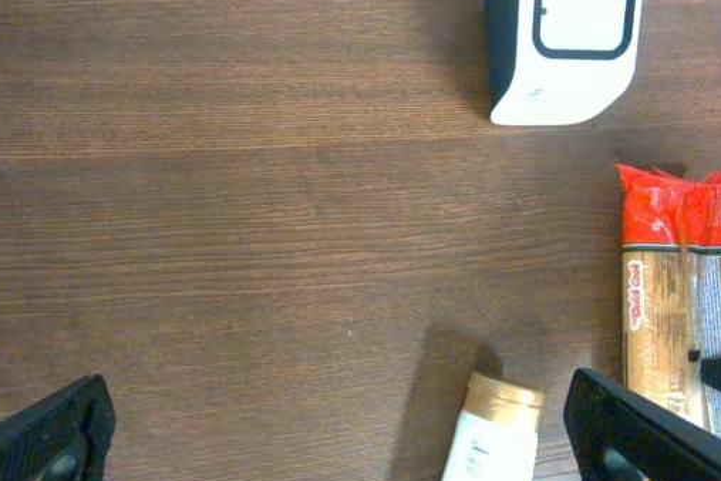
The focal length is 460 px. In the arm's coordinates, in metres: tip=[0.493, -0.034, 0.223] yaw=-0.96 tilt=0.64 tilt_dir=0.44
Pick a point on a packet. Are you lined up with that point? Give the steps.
Packet: at (683, 319)
Spot straight below the gripper: (298, 341)
Gap right in the image ≈ 0.269 m
Gap up in the image ≈ 0.017 m
Image right, in the arm's axes = (cos(yaw), sin(yaw)) = (cos(-0.96), sin(-0.96)) = (0.574, -0.819)
Image up, in the arm's axes = (-sin(yaw), cos(yaw)) = (0.819, 0.574)
Move = gap right × image right + gap up × image up = 0.269 × (0.574, -0.819) + 0.017 × (0.819, 0.574) = (0.168, -0.211) m
Goal = tip + move = (0.493, -0.034) + (0.168, -0.211) = (0.661, -0.245) m
Distance to move = √(0.168² + (-0.211)²) = 0.270 m
Lined up (within 0.02 m)? 0.270 ≥ 0.02, so no
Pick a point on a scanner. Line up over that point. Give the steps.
Scanner: at (565, 49)
Spot straight below the gripper: (298, 341)
Gap right in the image ≈ 0.171 m
Gap up in the image ≈ 0.195 m
Image right, in the arm's axes = (cos(yaw), sin(yaw)) = (cos(-0.96), sin(-0.96)) = (0.574, -0.819)
Image up, in the arm's axes = (-sin(yaw), cos(yaw)) = (0.819, 0.574)
Move = gap right × image right + gap up × image up = 0.171 × (0.574, -0.819) + 0.195 × (0.819, 0.574) = (0.258, -0.028) m
Goal = tip + move = (0.493, -0.034) + (0.258, -0.028) = (0.751, -0.062) m
Distance to move = √(0.258² + (-0.028)²) = 0.260 m
Lined up to begin with (within 0.02 m)? 0.260 ≥ 0.02, so no
